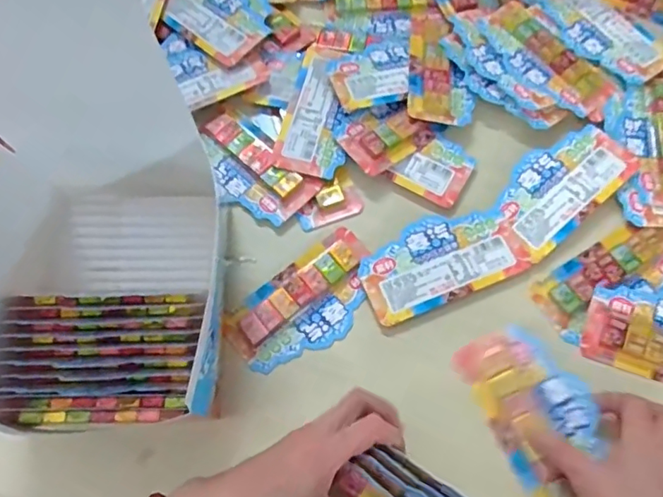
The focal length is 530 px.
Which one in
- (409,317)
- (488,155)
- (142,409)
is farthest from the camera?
(488,155)

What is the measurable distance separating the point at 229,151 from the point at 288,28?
154mm

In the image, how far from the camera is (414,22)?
572mm

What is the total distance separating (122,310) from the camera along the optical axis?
409 mm

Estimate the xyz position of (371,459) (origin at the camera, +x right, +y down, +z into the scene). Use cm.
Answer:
(2.7, 14.6, 36.6)

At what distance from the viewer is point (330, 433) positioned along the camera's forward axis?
367 millimetres

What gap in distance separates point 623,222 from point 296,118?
1.044ft

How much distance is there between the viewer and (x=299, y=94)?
522 millimetres

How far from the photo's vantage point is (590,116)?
51.5 cm

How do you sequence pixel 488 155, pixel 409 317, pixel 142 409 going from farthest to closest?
pixel 488 155
pixel 409 317
pixel 142 409

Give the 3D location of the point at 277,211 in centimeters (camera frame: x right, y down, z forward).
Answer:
(-5.0, -3.4, 49.1)

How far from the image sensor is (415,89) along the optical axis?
52.1 cm

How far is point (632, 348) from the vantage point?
1.435 feet

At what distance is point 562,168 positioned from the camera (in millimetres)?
495

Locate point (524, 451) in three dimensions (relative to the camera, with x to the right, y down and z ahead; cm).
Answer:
(15.0, 15.8, 41.2)

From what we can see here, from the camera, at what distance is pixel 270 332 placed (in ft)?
1.485

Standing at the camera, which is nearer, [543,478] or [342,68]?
[543,478]

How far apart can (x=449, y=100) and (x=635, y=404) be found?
310 mm

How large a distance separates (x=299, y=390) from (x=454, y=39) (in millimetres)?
384

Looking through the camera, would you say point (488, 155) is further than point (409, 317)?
Yes

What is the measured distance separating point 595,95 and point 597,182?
9.7 cm

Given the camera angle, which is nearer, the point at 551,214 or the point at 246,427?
the point at 246,427

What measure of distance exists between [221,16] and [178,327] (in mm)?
338
